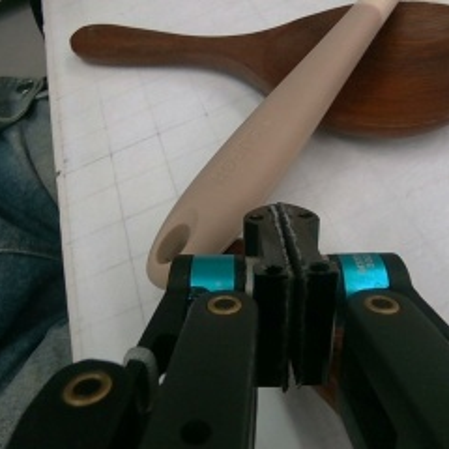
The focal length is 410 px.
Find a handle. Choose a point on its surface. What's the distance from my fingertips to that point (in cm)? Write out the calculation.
Where the fingertips would meet: pixel (268, 247), depth ≈ 11.2 cm
Handle: pixel (231, 188), depth ≈ 12.0 cm
Forward = object depth - fingertip depth = 12.0 - 11.2 = 0.8 cm
Right of the fingertips ≈ -1.0 cm
Down from the fingertips ≈ -1.7 cm
Straight-line distance = √(forward² + right² + down²) = √(0.8² + (-1.0)² + (-1.7)²) = 2.1 cm
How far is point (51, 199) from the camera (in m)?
0.319
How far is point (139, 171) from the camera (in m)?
0.177
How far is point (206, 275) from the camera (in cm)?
8.3
